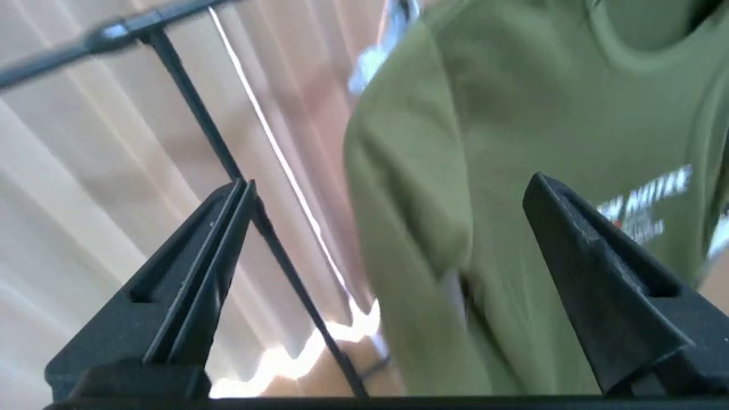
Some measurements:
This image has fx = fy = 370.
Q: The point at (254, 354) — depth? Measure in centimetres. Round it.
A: 124 centimetres
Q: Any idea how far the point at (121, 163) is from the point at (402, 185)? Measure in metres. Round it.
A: 0.73 metres
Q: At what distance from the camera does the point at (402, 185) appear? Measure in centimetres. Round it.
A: 26 centimetres
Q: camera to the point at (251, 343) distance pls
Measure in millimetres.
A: 1209 millimetres
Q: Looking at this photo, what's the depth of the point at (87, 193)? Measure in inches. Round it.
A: 30 inches
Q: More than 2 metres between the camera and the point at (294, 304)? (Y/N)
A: N
